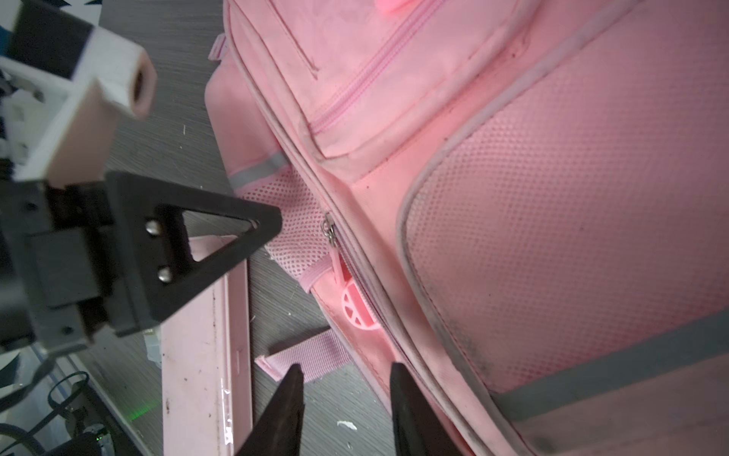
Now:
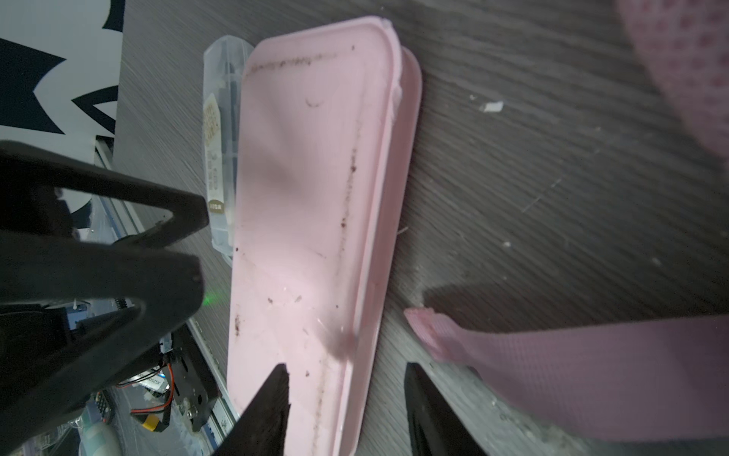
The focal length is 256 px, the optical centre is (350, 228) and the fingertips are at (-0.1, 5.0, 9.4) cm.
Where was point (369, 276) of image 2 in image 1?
[232, 346]
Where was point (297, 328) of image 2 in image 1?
[201, 390]
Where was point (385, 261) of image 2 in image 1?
[245, 337]
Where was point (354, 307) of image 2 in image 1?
[226, 365]
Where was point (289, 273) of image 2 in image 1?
[193, 358]
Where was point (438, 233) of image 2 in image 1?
[266, 315]
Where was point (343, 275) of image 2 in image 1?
[218, 350]
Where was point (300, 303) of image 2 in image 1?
[201, 373]
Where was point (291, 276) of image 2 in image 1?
[194, 360]
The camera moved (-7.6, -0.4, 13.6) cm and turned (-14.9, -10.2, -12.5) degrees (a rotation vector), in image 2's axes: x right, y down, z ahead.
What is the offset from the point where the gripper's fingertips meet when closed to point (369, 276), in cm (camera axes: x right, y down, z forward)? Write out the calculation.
Same point in image 1: (232, 346)
Lens distortion: small
Corrected for the turn = (232, 346) rotated by (14.9, 10.2, 12.5) degrees = (276, 248)
Disparity in x = 276 - 369 = -93 px
Pixels from centre = 276 - 350 = -74 px
Depth = (focal length · move right - pixels from centre · move ahead) / disparity = (256 · (-7.6) - (-74) · 13.6) / (-93) = (-1945.6 - (-1006.4)) / (-93) = -939.2 / (-93) = 10.1 cm
Right of the camera = (x - centre x) · depth / focal length = (369 - 350) · 10.1 / 256 = 0.7 cm
Down from the camera = (y - centre y) · depth / focal length = (276 - 228) · 10.1 / 256 = 1.9 cm
Offset = (right, down, depth) - fingertips = (0.7, 1.9, 10.1) - (-0.1, 5.0, 9.4) = (0.8, -3.1, 0.7) cm
Between the fingers? no
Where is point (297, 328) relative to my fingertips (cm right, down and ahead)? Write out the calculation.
Same point in image 1: (201, 390)
Lens distortion: small, but non-square pixels can throw off triangulation
Depth by eye ≈ 11.9 cm
Right of the camera ≈ -2.5 cm
Down from the camera ≈ 4.4 cm
Offset = (right, down, depth) - fingertips = (-2.5, 4.4, 11.9) - (-0.1, 5.0, 9.4) = (-2.4, -0.6, 2.5) cm
Between the fingers? no
